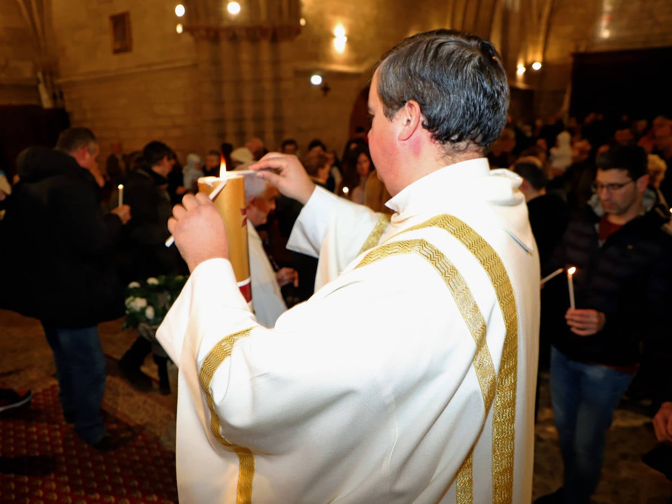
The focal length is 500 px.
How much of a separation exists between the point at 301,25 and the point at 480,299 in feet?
29.1

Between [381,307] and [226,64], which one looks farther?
[226,64]

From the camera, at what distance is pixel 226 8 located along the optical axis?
8071 mm

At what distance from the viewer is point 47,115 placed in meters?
11.4

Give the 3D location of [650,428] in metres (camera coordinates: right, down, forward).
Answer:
(2.00, 1.12, 3.21)

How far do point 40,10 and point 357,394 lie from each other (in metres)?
13.3

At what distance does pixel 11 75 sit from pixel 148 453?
11.2 m

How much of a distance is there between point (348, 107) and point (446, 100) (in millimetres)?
9388

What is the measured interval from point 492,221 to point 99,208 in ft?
7.24

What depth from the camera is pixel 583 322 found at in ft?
6.92

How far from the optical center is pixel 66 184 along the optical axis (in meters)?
2.46

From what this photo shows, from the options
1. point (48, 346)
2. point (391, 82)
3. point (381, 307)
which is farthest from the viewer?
point (48, 346)

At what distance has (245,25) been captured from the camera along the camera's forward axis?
8204 millimetres

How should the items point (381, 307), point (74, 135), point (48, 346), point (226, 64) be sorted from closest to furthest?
point (381, 307)
point (74, 135)
point (48, 346)
point (226, 64)

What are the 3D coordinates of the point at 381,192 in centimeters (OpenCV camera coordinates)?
(25, -32, 269)

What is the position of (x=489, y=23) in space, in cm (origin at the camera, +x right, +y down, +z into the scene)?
(394, -590, 1292)

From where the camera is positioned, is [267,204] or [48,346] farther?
[48,346]

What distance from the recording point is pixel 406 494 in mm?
937

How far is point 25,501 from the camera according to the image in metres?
2.50

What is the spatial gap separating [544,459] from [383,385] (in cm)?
261

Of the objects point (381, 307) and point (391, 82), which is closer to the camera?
point (381, 307)

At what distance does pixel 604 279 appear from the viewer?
7.35ft

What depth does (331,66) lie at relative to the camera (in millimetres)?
9477
